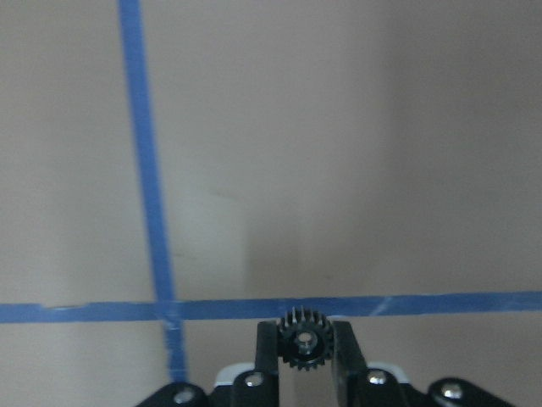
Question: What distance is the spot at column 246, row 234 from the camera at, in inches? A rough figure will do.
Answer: 7 inches.

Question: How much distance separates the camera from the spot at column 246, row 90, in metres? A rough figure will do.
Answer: 0.18 metres.

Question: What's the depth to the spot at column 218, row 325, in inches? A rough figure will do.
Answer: 8 inches.

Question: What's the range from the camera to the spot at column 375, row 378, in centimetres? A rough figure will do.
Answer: 11 centimetres.

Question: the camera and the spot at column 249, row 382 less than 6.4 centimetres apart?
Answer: No.

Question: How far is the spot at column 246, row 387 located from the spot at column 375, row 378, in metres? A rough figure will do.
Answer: 0.04 metres.

